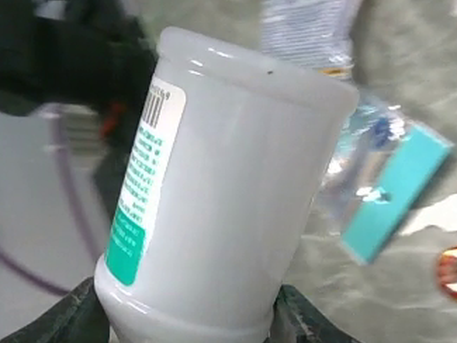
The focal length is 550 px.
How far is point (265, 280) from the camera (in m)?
0.120
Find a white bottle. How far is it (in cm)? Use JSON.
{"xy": [238, 132], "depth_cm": 10.5}
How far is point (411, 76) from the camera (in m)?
0.270
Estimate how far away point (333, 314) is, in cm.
31.2
